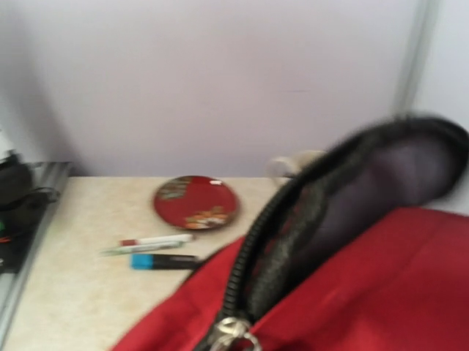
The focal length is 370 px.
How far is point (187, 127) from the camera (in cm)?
76.9
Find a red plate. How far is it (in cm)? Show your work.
Pixel: (196, 201)
Opposite edges: (152, 203), (239, 203)
Apparent size = 239 - 152 = 87 px
Physical size ≈ 16.3 cm
Depth = focal length * physical size / apparent size = 370 * 16.3 / 87 = 69.3 cm
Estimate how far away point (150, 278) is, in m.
0.552
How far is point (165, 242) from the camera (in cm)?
60.3
